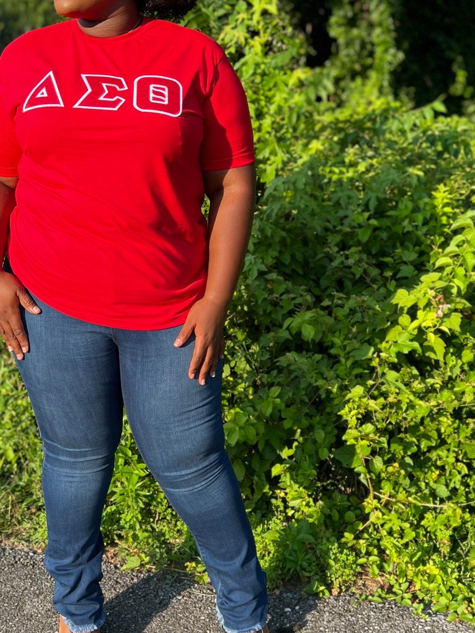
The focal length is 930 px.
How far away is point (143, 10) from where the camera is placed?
2.36 meters

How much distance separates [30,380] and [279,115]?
2.11 metres

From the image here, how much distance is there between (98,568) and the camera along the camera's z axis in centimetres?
259

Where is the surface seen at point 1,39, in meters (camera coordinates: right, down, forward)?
(-19.83, -23.26, 76.75)

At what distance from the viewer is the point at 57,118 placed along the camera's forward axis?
2070mm

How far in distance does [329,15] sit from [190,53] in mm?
8185

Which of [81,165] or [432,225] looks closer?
[81,165]

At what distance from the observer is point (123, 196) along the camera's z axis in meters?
2.10

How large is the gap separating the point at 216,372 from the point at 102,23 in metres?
0.89

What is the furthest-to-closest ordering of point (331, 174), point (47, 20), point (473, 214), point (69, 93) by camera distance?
point (47, 20)
point (331, 174)
point (473, 214)
point (69, 93)

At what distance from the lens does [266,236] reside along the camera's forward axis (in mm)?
3356

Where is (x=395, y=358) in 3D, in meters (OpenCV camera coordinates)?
(0.48, 0.12, 2.88)

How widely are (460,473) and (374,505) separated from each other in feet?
1.00

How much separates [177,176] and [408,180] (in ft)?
5.17

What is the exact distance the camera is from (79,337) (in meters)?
2.22

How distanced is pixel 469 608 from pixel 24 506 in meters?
1.56

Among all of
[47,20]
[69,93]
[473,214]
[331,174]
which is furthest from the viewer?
[47,20]

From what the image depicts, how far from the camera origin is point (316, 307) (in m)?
3.36

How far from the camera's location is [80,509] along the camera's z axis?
2.45m

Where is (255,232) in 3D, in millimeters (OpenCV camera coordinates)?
(66, -307, 3367)

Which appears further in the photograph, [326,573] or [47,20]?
[47,20]

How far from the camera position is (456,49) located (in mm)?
9623

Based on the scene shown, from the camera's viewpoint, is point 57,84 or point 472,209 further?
point 472,209
